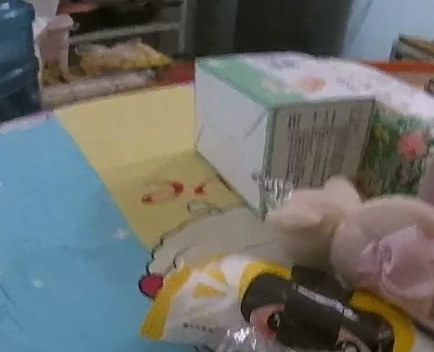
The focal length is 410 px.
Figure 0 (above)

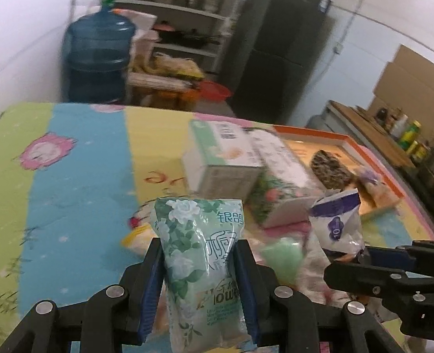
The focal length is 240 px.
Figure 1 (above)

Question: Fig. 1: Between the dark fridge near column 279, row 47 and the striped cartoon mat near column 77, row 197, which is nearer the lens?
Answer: the striped cartoon mat

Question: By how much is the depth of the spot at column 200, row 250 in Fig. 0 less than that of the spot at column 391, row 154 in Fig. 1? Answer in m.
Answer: 0.819 metres

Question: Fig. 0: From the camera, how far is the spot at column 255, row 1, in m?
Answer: 1.883 metres

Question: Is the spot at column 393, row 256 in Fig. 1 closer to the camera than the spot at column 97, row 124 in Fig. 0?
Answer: yes

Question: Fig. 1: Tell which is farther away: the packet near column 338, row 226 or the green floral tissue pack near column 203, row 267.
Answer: the packet

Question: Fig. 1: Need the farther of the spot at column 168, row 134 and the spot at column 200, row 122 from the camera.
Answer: the spot at column 168, row 134

